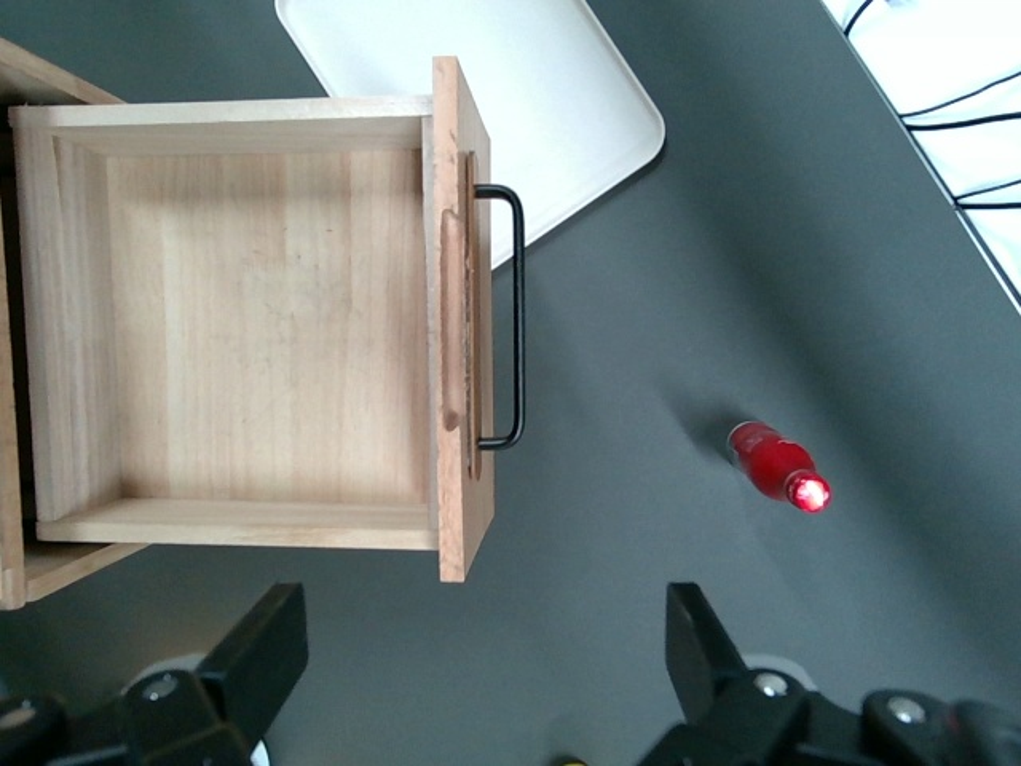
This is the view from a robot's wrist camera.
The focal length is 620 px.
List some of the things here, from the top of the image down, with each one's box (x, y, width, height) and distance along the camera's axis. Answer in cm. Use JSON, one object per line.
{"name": "white tray", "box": [276, 0, 389, 243], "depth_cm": 63.0}
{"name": "wooden drawer box", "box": [0, 38, 144, 570], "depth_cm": 39.0}
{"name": "wooden drawer box", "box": [10, 57, 485, 524], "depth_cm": 46.8}
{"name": "red bottle", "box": [727, 421, 104, 93], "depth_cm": 48.9}

